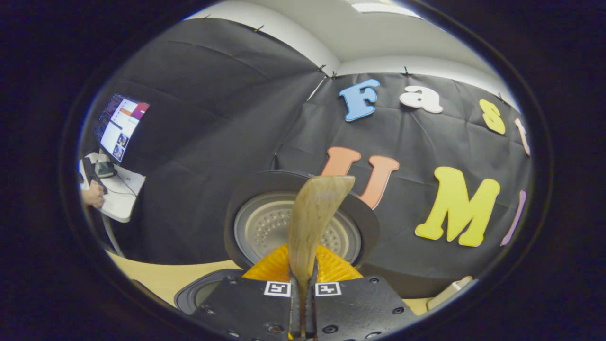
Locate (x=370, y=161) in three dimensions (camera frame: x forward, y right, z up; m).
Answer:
(0.600, 0.299, 0.109)

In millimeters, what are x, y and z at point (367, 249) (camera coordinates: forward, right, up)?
(149, 76, -83)

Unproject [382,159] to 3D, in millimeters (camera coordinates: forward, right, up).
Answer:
(572, 343, 116)

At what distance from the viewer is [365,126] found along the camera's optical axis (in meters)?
0.669

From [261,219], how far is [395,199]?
1.668 ft

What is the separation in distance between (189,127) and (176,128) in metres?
0.107

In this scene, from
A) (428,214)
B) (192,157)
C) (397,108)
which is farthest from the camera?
(192,157)

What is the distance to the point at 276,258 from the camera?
10.6cm

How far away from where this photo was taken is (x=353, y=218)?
148 millimetres

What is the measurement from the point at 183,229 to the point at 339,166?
962mm

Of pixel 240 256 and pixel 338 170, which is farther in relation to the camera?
pixel 338 170

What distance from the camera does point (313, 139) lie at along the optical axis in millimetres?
795

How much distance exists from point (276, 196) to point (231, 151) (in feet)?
2.375

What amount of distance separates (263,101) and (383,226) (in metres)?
0.943

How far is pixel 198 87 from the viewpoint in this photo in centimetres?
63.4

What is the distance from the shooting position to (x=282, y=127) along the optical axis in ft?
2.874

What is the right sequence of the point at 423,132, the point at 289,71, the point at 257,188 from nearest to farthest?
the point at 257,188 → the point at 423,132 → the point at 289,71

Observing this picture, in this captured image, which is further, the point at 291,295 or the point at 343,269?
the point at 343,269

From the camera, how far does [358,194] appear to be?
581 millimetres

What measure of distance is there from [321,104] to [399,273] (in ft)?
3.546

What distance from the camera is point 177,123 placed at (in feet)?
2.089

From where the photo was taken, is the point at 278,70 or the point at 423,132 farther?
the point at 278,70

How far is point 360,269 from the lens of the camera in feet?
1.512
